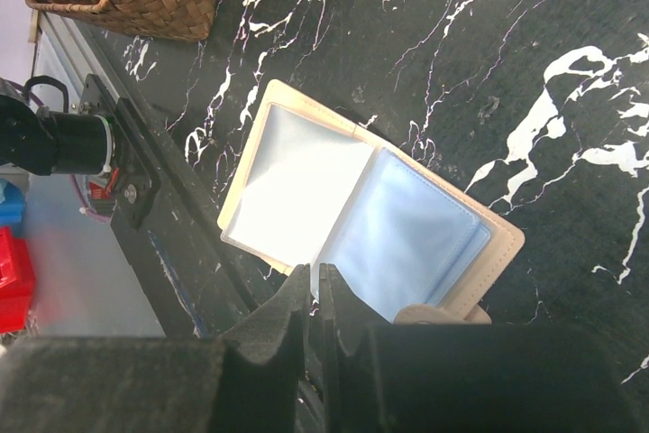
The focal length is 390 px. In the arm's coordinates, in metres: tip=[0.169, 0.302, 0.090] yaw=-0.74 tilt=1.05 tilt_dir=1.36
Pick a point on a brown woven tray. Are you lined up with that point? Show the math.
Brown woven tray: pixel (176, 20)
Where the gripper would land if lowered straight down: (390, 251)
Gap right in the image ≈ -0.160 m
Gap up in the image ≈ 0.160 m
Image right, in the arm's axes = (cos(yaw), sin(yaw)) = (cos(-0.74), sin(-0.74)) = (0.738, -0.674)
Image up, in the arm's axes = (-sin(yaw), cos(yaw)) = (0.674, 0.738)
Move = gap right · image right + gap up · image up = -0.160 · (0.738, -0.674) + 0.160 · (0.674, 0.738) = (-0.010, 0.226) m
Goal = tip + move = (0.169, 0.302) + (-0.010, 0.226) = (0.159, 0.528) m
Length of the move = √((-0.010)² + 0.226²) = 0.226 m
Lined up (within 0.02 m)? 0.226 ≥ 0.02, so no
